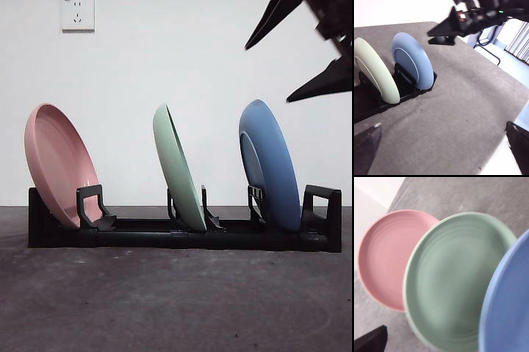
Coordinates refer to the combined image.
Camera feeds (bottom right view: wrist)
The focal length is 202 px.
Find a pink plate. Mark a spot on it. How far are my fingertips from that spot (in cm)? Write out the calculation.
Where the fingertips would meet: at (463, 331), depth ~ 12.3 cm
Pink plate: at (391, 256), depth ~ 40.6 cm
Ahead = object depth - fingertip depth = 40.6 - 12.3 = 28.3 cm
Right of the fingertips ~ -14.2 cm
Down from the fingertips ~ -8.2 cm
Straight-line distance = sqrt(ahead**2 + right**2 + down**2) = sqrt(28.3**2 + (-14.2)**2 + (-8.2)**2) = 32.7 cm
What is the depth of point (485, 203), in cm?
49.4
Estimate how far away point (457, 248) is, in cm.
28.5
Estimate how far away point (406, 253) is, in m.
0.418
